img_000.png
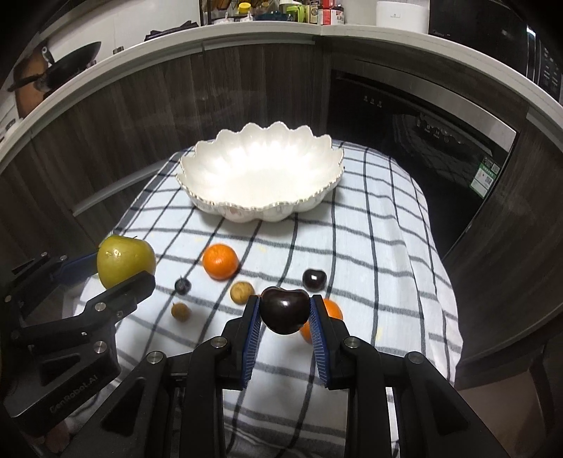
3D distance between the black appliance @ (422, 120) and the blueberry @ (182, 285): 583 mm
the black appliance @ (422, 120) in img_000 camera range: 374 mm
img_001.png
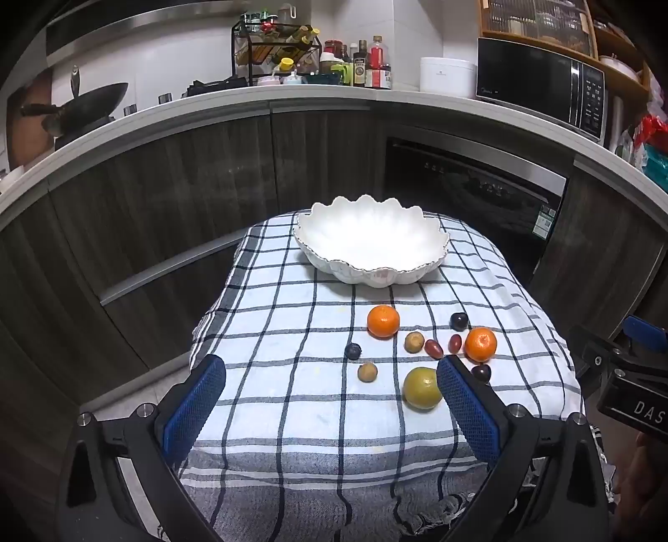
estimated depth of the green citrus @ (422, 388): 236 mm
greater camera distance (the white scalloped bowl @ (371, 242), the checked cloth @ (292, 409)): The white scalloped bowl
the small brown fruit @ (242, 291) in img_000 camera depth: 233 mm
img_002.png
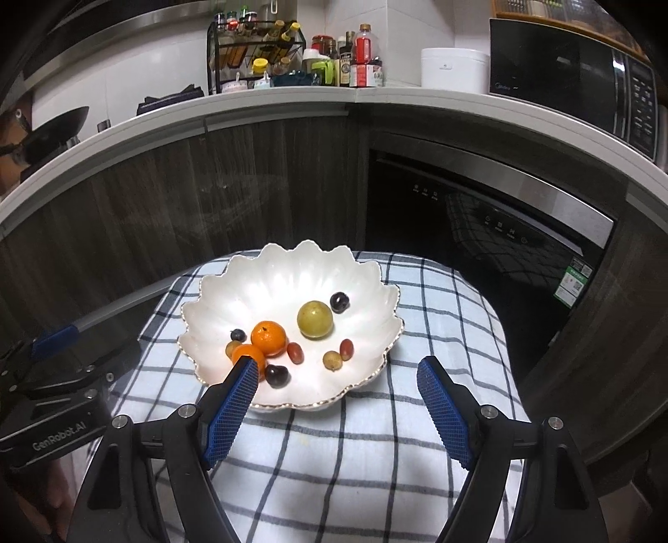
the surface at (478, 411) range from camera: 71 mm
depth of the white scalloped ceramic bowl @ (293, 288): 412 mm
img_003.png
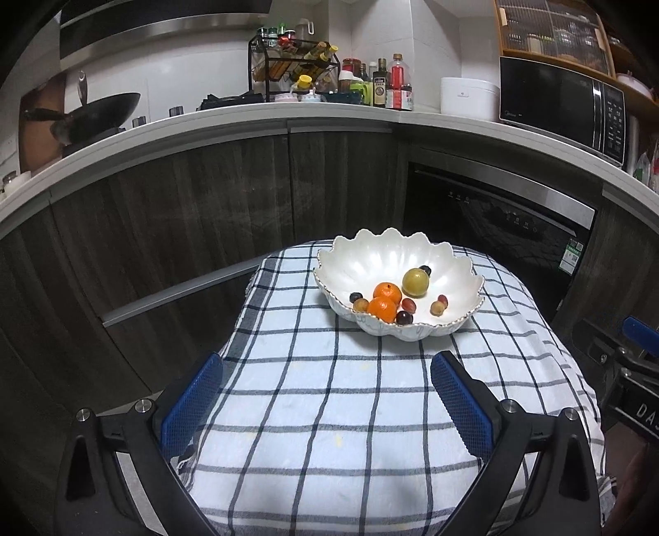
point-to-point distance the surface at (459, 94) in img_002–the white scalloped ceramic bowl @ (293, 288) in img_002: 450 mm
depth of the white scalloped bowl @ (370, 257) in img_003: 500 mm
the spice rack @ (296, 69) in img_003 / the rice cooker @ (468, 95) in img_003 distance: 677 mm
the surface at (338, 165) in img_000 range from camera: 329 mm
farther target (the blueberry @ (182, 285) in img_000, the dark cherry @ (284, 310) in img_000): The blueberry
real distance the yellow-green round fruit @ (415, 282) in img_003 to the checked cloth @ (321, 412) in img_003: 261 mm
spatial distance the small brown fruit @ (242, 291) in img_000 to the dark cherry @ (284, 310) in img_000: 133 mm
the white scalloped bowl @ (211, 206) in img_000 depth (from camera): 274 mm
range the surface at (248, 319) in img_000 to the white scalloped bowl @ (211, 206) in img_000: 212 mm
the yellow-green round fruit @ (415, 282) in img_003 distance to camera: 409 mm
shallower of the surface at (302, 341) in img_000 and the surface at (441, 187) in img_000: The surface at (302, 341) in img_000
